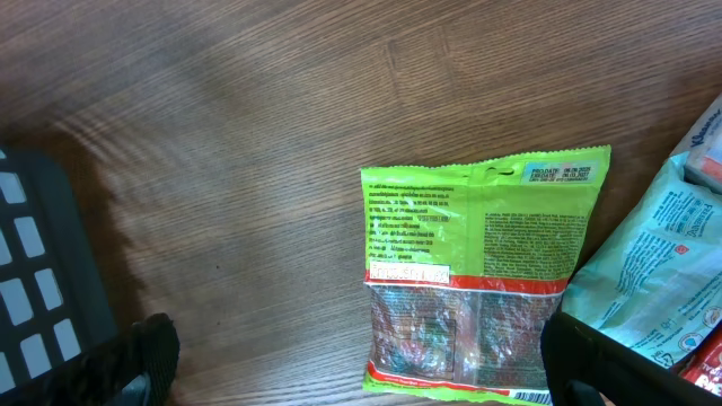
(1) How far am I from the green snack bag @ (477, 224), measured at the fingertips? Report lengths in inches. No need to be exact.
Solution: 6 inches, roughly.
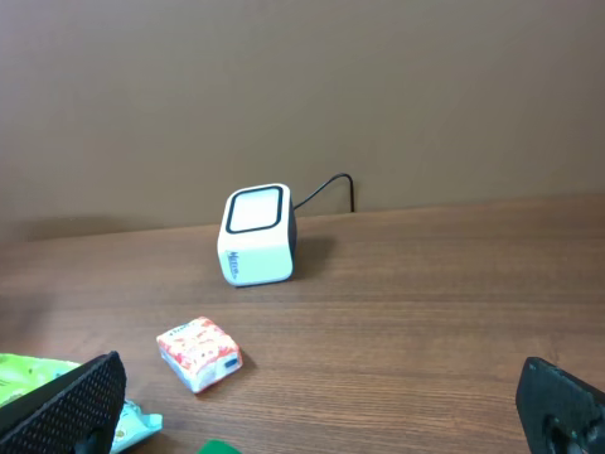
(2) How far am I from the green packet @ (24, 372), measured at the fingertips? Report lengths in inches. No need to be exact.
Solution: 16 inches, roughly.
